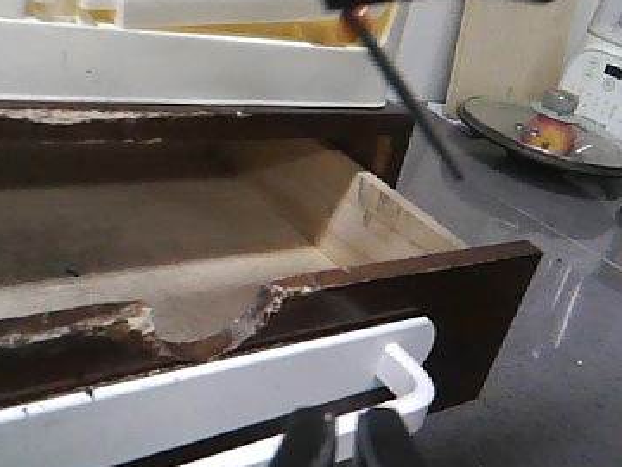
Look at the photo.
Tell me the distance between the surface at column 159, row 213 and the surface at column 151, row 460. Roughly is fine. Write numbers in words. One hundred ninety-five millimetres
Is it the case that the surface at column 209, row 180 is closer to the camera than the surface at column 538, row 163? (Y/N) Y
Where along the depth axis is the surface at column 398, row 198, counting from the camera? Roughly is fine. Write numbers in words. Three hundred ninety-two millimetres
